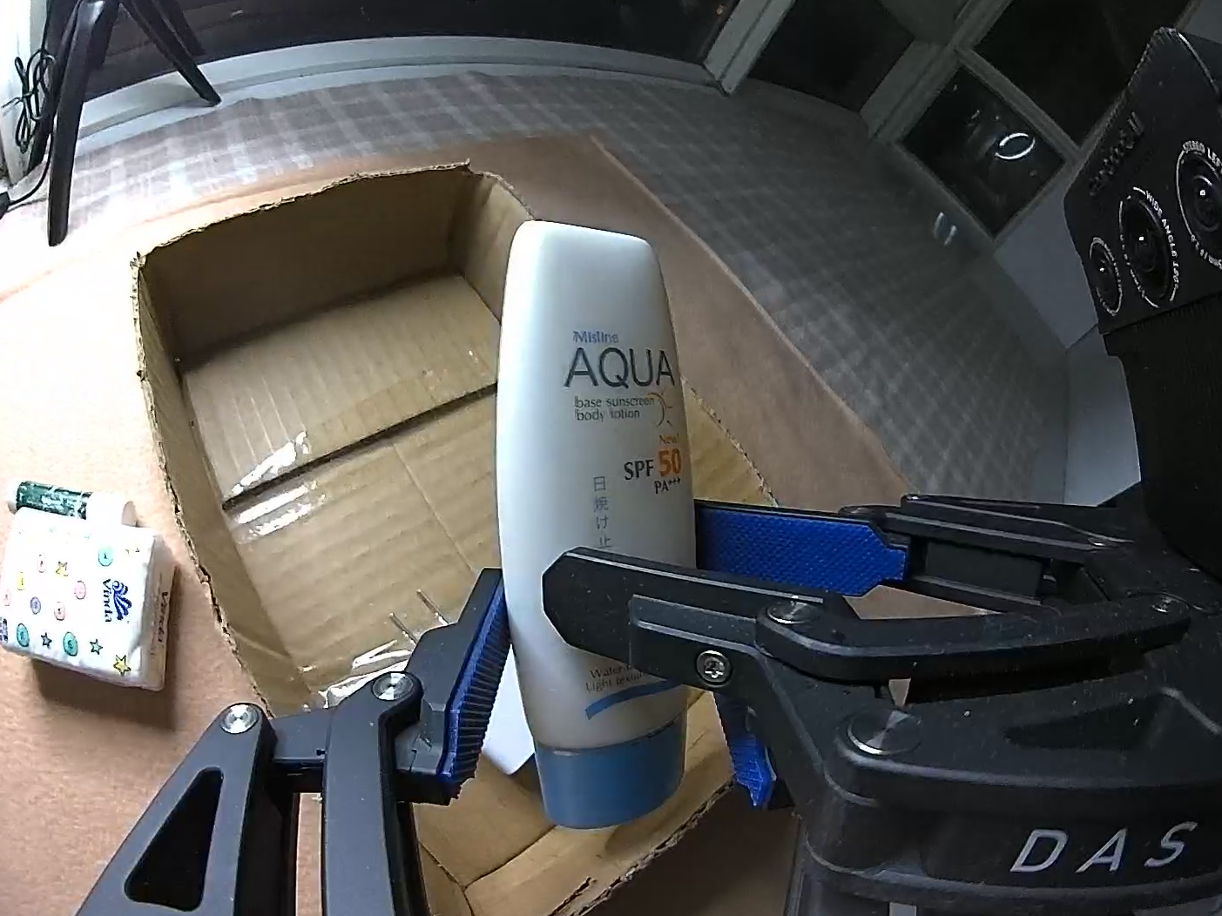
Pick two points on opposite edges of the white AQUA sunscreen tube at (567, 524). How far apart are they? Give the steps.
Actual size ≈ 4.3 cm
Edge pixels: (498, 528), (695, 518)
Size in the image = √((695 − 498)² + (528 − 518)²) = 197 px
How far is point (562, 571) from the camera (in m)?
0.10
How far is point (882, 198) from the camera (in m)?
0.74
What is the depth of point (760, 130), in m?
0.66
